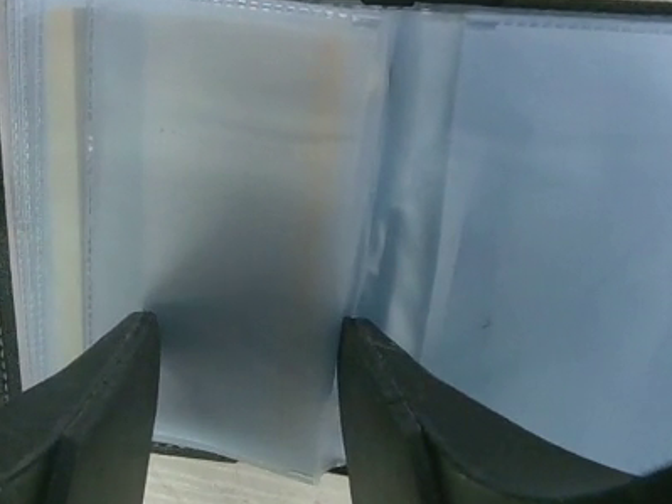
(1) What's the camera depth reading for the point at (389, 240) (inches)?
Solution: Depth: 5.5 inches.
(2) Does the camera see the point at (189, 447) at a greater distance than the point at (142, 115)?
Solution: Yep
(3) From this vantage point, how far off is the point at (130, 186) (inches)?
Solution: 5.3 inches.
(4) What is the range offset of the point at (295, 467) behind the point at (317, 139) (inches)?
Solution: About 1.0 inches further away.
